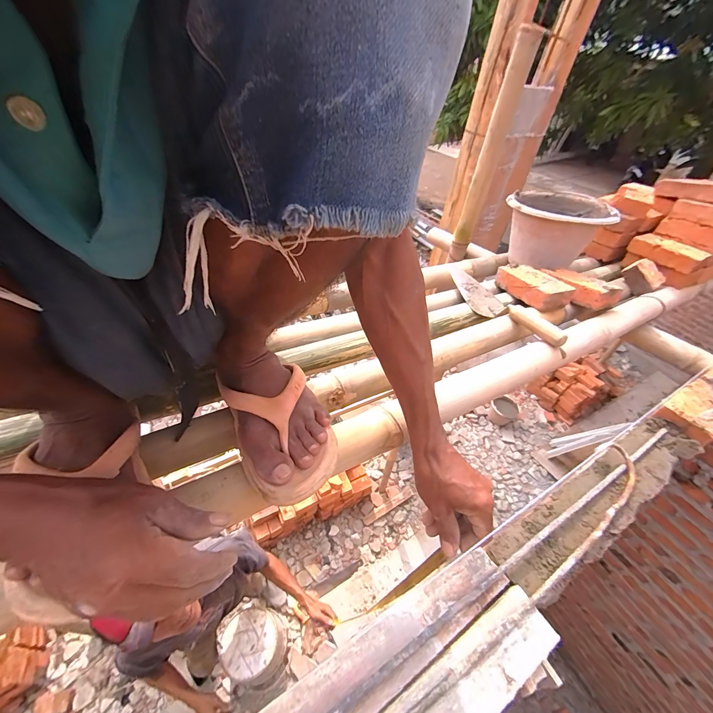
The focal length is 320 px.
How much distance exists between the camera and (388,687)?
0.304 meters

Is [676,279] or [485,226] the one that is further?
[485,226]

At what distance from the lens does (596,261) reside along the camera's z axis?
954 millimetres

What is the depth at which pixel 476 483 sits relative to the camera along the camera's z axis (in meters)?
0.359

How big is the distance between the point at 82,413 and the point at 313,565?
6.988ft

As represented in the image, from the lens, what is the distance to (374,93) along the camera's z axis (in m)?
0.104

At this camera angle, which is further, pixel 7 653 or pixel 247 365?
pixel 7 653

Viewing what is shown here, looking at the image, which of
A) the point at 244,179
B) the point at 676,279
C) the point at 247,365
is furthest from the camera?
the point at 676,279

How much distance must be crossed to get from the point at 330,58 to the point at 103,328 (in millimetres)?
249

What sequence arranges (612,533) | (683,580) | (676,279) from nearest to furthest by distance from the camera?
1. (612,533)
2. (676,279)
3. (683,580)

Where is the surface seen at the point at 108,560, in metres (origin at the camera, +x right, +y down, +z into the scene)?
(-0.159, 0.131, 0.203)

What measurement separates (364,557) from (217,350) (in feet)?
7.069

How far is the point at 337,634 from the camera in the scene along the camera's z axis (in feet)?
5.514

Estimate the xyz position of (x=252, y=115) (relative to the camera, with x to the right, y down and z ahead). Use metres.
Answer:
(-0.038, -0.087, 0.115)

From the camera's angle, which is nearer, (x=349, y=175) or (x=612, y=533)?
(x=349, y=175)

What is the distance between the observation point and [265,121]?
11.5 cm

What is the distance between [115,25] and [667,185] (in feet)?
4.298

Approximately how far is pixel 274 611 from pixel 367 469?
40.98 inches

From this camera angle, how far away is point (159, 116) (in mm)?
154

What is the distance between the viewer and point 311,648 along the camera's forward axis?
171.2 centimetres

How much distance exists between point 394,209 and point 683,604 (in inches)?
73.04

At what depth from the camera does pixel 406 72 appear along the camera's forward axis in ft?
0.345

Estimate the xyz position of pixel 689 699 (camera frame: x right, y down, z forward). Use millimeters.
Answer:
(1314, 1350, 1247)
